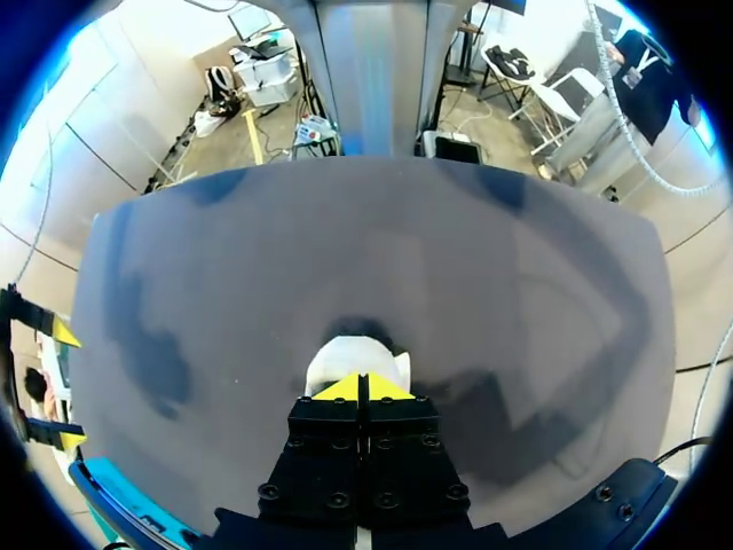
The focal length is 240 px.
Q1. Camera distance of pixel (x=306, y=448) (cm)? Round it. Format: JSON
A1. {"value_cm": 6}

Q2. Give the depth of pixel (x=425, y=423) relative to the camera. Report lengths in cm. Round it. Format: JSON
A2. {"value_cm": 7}

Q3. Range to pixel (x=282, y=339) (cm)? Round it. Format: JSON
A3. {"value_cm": 25}

